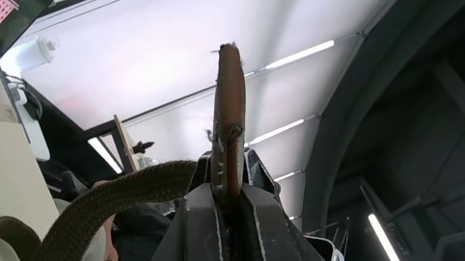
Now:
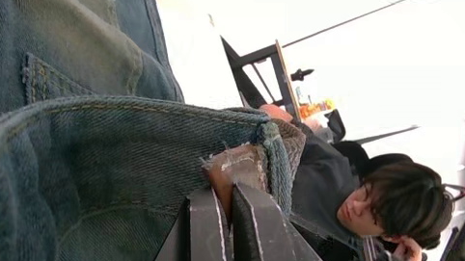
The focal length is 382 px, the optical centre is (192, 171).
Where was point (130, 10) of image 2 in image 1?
out of view
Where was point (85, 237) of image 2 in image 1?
out of view
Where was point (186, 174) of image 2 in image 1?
out of view
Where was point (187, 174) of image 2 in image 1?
out of view
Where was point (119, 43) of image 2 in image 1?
out of view
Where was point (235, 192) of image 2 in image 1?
on the gripper
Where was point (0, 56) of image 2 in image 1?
out of view
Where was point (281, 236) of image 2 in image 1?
on the gripper
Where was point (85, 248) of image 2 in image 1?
out of view
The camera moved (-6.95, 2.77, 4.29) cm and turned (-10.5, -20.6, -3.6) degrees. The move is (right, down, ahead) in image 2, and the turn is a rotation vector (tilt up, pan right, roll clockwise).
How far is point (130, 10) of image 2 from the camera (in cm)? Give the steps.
Match in image 1: out of view, so can't triangulate
Depth ≈ 27.2 cm
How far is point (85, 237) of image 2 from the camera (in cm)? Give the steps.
Match in image 1: out of view, so can't triangulate
Depth ≈ 12.4 cm
